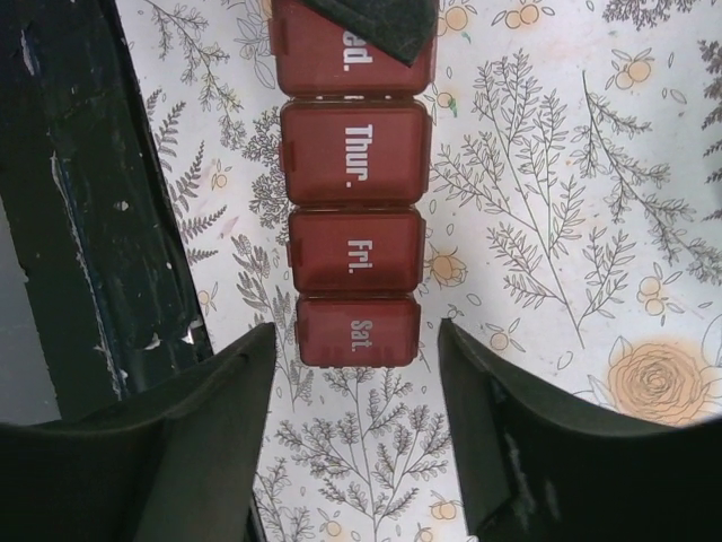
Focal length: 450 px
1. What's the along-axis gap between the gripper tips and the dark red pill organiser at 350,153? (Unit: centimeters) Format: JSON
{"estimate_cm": 1.8}
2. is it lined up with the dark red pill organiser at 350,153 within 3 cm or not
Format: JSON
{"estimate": false}
